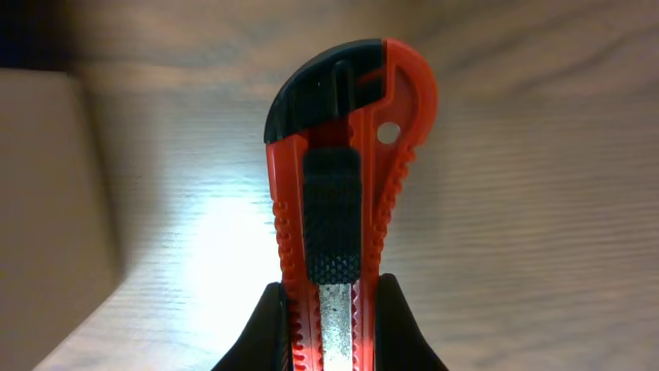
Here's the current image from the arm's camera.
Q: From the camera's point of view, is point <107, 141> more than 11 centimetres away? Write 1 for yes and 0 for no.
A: 1
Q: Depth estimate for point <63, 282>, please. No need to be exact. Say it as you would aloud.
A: Seventeen centimetres.
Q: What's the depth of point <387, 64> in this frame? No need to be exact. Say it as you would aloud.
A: Seven centimetres.
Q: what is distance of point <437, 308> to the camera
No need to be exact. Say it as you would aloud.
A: Twenty-one centimetres.
